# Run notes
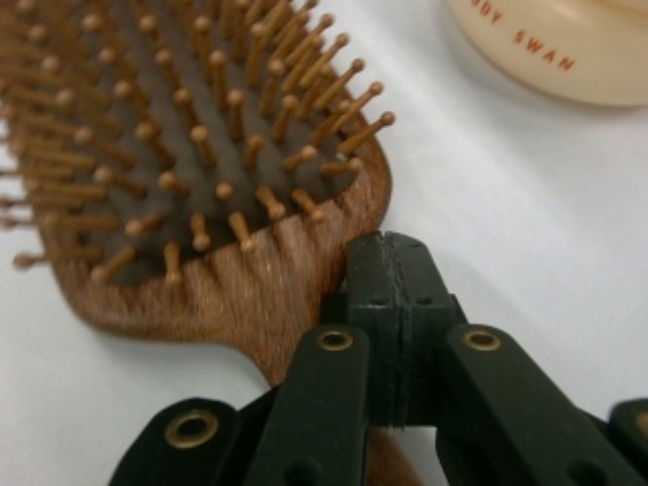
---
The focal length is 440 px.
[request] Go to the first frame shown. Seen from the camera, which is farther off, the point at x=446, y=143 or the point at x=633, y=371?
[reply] The point at x=446, y=143.
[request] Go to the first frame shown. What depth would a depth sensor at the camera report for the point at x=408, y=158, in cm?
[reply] 12.7 cm.
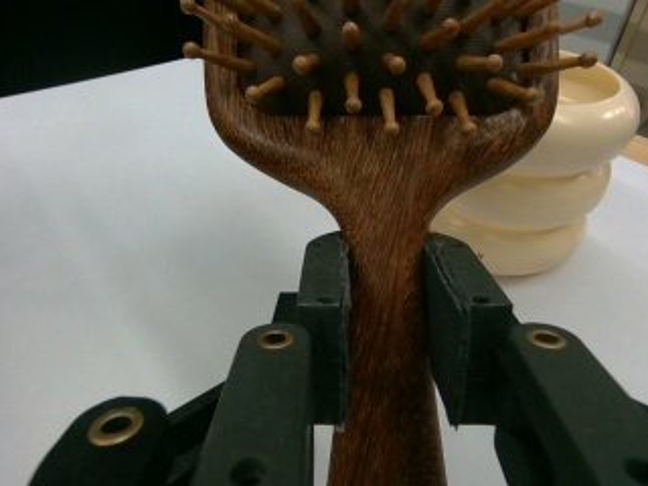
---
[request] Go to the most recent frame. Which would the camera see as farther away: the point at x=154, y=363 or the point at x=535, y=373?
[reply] The point at x=154, y=363.
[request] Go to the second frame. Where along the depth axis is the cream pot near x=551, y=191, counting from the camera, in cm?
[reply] 20.2 cm.
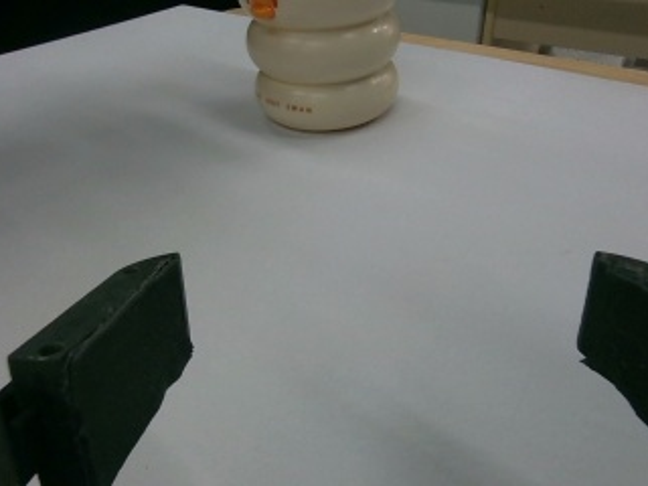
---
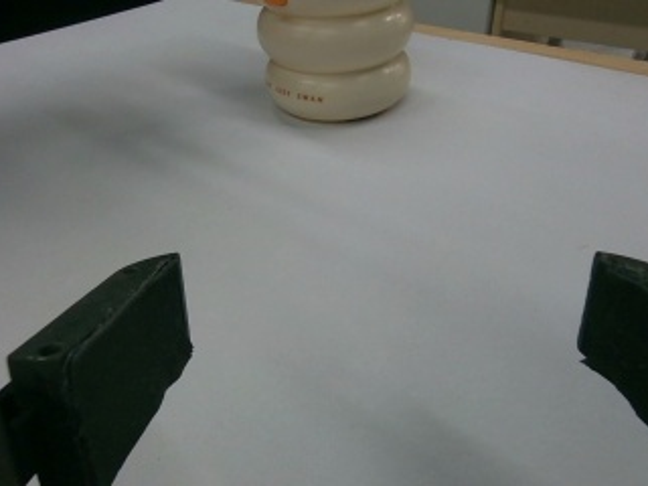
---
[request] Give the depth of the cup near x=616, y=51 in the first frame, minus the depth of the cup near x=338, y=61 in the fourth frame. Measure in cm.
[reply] -15.3 cm.
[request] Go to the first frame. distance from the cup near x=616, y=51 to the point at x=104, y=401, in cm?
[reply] 15.3 cm.
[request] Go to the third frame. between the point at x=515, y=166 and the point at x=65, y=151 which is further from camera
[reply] The point at x=65, y=151.
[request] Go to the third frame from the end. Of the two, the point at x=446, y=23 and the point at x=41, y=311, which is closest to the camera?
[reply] The point at x=446, y=23.
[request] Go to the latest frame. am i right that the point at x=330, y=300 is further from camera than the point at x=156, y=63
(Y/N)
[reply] N.
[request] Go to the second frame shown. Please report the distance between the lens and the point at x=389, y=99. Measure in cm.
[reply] 8.5 cm.
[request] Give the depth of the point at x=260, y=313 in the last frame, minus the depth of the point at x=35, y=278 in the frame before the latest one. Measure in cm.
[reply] -3.3 cm.
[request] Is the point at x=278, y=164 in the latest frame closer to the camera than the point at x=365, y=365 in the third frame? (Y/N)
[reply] N.
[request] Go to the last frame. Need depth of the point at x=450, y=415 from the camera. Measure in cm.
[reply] 13.9 cm.
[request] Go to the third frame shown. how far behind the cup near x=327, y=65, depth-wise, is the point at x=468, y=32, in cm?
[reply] 111.6 cm.
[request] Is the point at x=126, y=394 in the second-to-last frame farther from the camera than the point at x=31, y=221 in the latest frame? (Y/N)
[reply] N.
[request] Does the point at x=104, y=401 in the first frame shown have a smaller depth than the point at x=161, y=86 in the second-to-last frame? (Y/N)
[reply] Y.
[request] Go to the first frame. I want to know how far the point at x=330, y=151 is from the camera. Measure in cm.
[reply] 10.1 cm.
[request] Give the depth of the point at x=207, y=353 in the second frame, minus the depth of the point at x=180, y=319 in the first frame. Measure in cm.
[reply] 12.2 cm.
